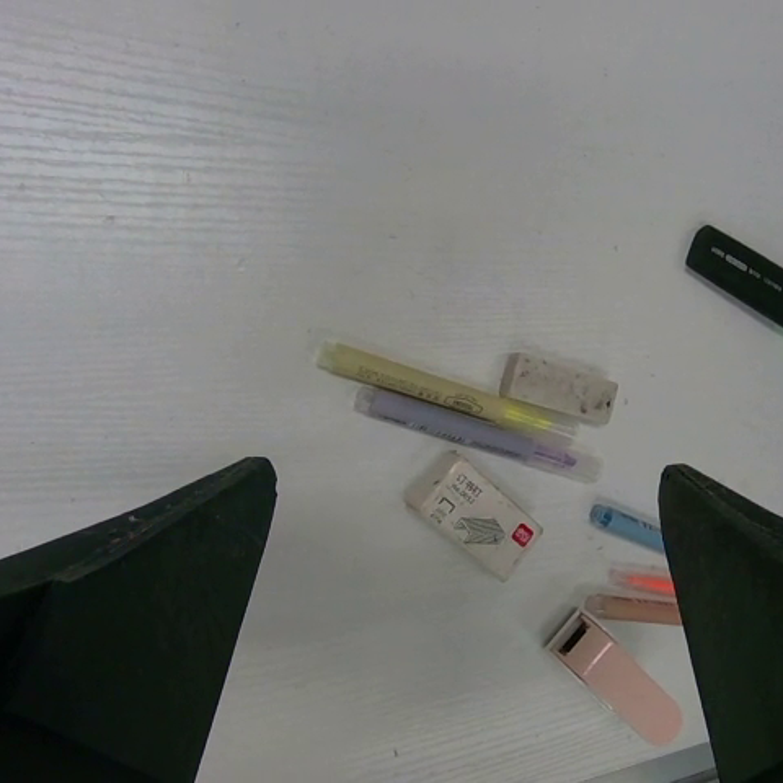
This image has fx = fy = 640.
<question>If this image were rotated 180 degrees, which side of the labelled eraser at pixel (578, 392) would the gripper be on, left or right?</question>
<answer>right</answer>
<question>If the labelled eraser were slid left in the camera's view with the gripper held still, would the two get closer?</question>
<answer>yes</answer>
